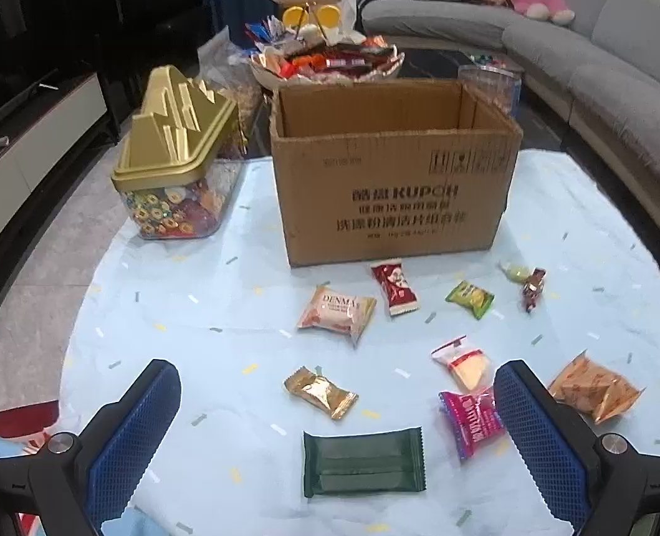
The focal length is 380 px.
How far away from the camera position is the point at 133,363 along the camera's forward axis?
1.089 ft

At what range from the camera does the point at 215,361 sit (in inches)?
13.19

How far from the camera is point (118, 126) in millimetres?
1595

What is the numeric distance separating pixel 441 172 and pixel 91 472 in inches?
13.34

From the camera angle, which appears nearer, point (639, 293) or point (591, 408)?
point (591, 408)

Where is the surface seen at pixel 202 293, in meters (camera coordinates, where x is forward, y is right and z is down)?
(0.393, -0.136, 0.027)

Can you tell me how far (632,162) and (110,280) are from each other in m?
1.346

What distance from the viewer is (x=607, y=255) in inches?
15.65

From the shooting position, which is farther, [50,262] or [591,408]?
[50,262]

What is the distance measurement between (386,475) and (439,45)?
2.057 metres

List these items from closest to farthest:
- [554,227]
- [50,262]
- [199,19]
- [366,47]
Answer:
[554,227]
[366,47]
[50,262]
[199,19]

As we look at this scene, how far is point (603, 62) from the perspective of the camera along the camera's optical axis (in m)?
1.116

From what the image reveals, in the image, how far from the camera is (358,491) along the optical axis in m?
0.247

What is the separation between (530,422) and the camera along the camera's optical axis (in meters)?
0.082

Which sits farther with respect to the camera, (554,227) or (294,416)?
(554,227)

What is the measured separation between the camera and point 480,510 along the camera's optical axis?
228 mm

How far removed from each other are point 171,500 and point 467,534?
8.84 inches

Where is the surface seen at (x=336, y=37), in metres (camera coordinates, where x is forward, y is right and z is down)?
(0.822, 0.015, -0.566)

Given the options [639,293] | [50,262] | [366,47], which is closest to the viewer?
[639,293]

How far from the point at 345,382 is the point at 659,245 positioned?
3.968 feet

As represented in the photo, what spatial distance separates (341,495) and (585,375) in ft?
0.743

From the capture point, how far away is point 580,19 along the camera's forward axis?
5.110ft

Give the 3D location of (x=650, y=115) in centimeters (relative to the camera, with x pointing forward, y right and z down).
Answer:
(74.7, 92.2, -42.9)
